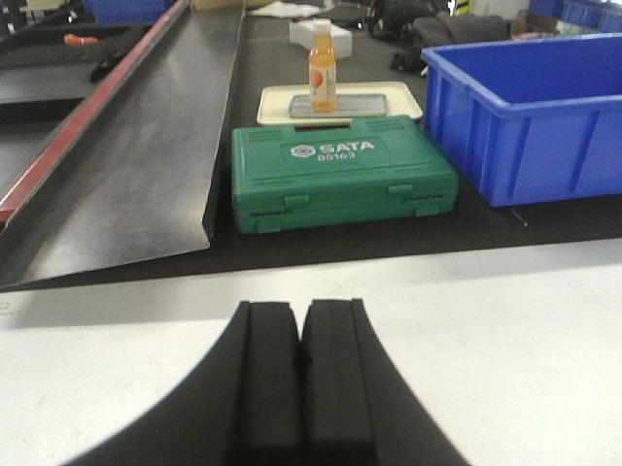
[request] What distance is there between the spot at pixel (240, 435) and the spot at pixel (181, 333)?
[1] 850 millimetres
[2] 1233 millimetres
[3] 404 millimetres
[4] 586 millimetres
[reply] [4]
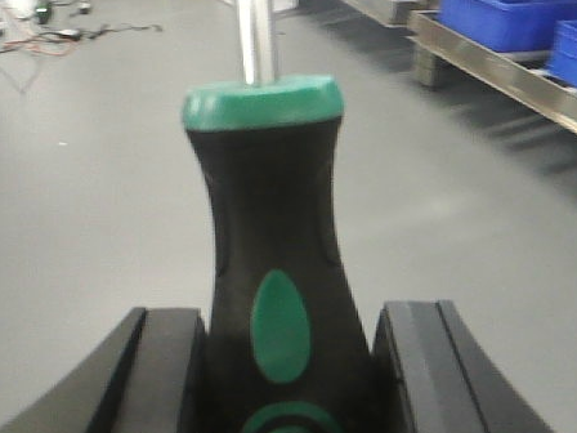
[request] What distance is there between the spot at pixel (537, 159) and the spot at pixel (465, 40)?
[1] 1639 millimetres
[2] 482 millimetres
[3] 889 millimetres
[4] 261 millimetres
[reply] [2]
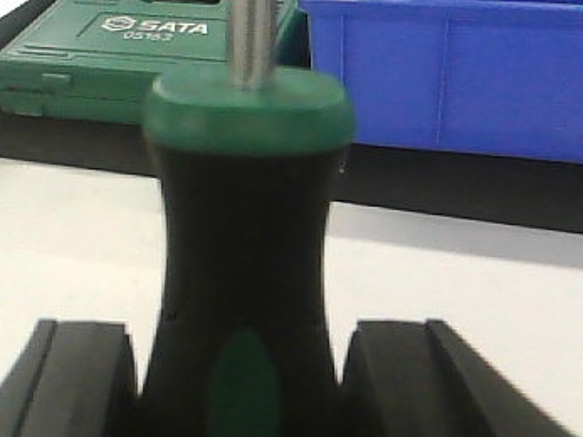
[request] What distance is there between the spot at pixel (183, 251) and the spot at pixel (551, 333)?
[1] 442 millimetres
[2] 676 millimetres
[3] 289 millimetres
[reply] [2]
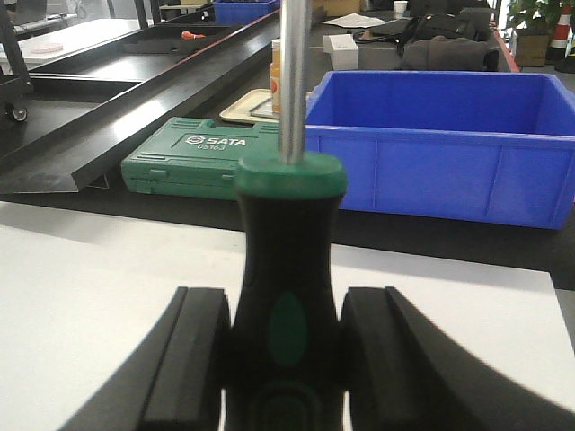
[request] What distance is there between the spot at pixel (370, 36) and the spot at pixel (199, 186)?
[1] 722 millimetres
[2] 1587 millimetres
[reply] [2]
